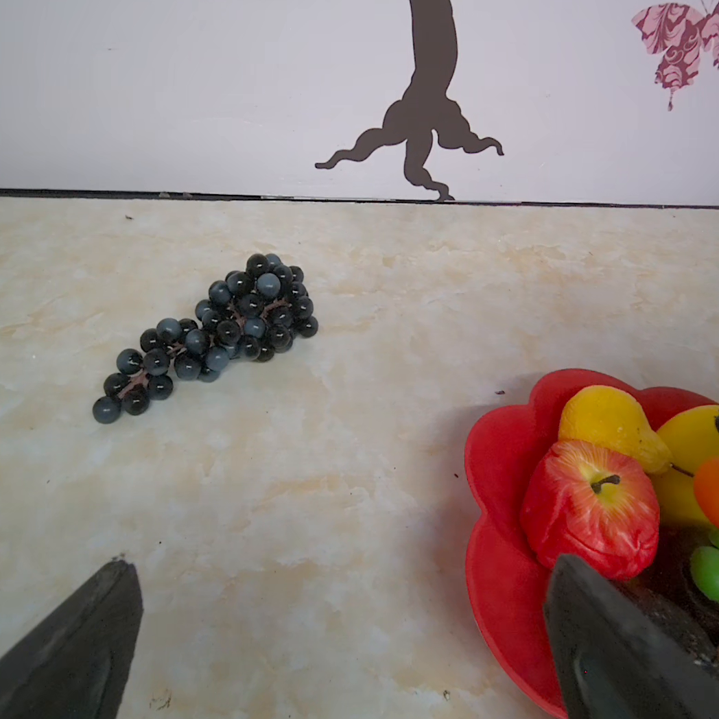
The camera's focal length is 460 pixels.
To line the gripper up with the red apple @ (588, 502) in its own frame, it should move 13 cm to the right and 10 cm down.
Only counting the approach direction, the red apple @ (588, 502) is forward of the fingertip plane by 12 cm.
